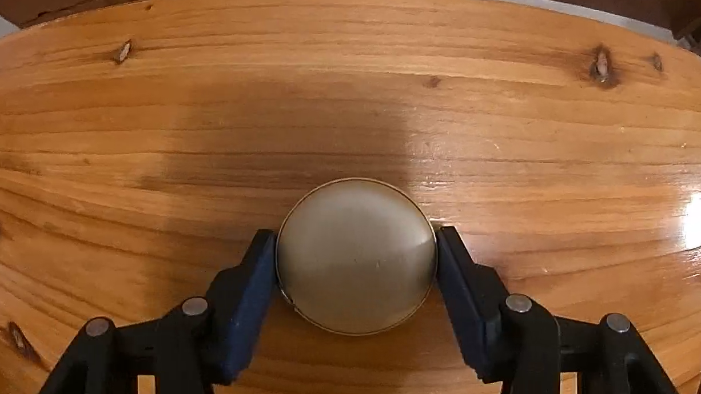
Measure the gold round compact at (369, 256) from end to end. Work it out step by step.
Physical span ≈ 5.0 cm
Edges: (276, 256), (435, 256)
Apparent span = 435 - 276 = 159 px
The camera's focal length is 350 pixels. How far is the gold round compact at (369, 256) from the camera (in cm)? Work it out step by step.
Depth = focal length · physical span / apparent span = 350 · 5.0 / 159 = 11.0 cm
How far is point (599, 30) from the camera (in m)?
0.136
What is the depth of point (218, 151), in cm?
12.6
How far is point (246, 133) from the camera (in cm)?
12.8
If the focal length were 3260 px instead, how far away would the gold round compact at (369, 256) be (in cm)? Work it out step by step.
Depth = focal length · physical span / apparent span = 3260 · 5.0 / 159 = 102.5 cm
